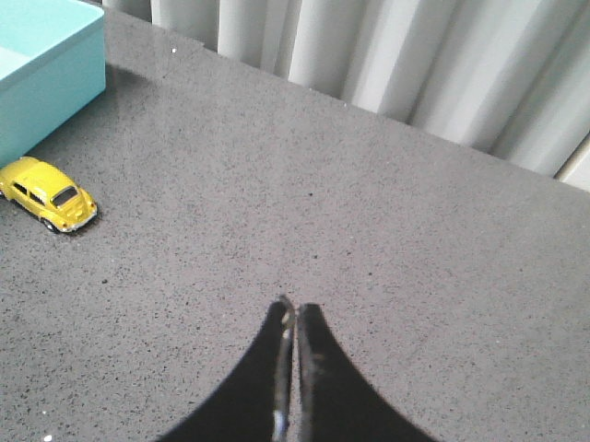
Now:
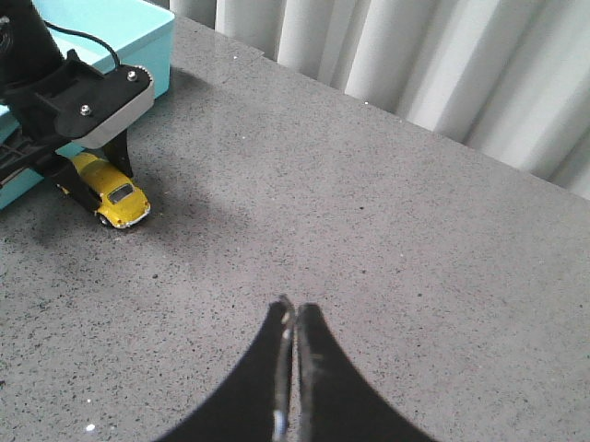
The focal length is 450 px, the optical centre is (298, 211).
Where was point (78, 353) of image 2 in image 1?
[30, 366]
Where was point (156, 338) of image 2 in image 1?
[109, 343]
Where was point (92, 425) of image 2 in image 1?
[49, 436]
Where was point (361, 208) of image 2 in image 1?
[310, 194]
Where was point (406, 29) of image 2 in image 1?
[341, 13]
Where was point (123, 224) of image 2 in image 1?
[69, 227]
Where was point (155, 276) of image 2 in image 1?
[104, 281]
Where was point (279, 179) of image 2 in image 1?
[227, 172]
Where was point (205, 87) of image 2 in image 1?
[144, 83]
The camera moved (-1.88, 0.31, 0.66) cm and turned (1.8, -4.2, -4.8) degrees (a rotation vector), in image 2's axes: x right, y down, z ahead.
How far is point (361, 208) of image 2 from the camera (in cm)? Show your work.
In image 1: (310, 194)
Lens distortion: small
Without the rotation = (310, 194) rotated by (-1.8, 4.2, 4.8) degrees = (344, 211)
Shift in x = 344 − 361 = -17 px
Pixels from centre = 344 − 298 = 46 px
Depth = (focal length × move right − pixels from centre × move ahead) ÷ shift = (450 × (-1.88) − 46 × 0.66) ÷ (-17) = (-846 − 30.36) ÷ (-17) = -876.36 ÷ (-17) = 51.6 cm
